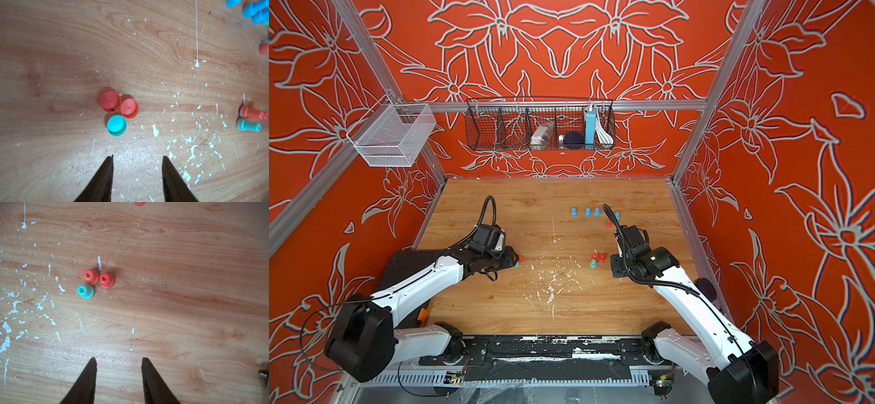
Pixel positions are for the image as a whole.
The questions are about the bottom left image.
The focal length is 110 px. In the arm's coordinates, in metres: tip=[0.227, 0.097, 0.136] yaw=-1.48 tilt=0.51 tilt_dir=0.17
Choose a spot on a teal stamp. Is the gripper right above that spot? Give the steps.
Teal stamp: pixel (85, 291)
Spot straight below the gripper: (123, 331)
Gap right in the image: about -0.063 m
Gap up in the image: about 0.068 m
Image right, in the arm's axes = (cos(yaw), sin(yaw)) = (cos(-1.48), sin(-1.48)) = (0.091, -0.996)
Image up, in the arm's axes = (-sin(yaw), cos(yaw)) = (0.996, 0.091)
Move = gap right * image right + gap up * image up = -0.063 * (0.091, -0.996) + 0.068 * (0.996, 0.091) = (0.062, 0.069) m
Goal = tip + move = (0.227, 0.097) + (0.062, 0.069) = (0.289, 0.166) m
Distance to move = sqrt(0.062^2 + 0.069^2) = 0.093 m
Lined up (within 0.02 m)? 0.093 >= 0.02, so no
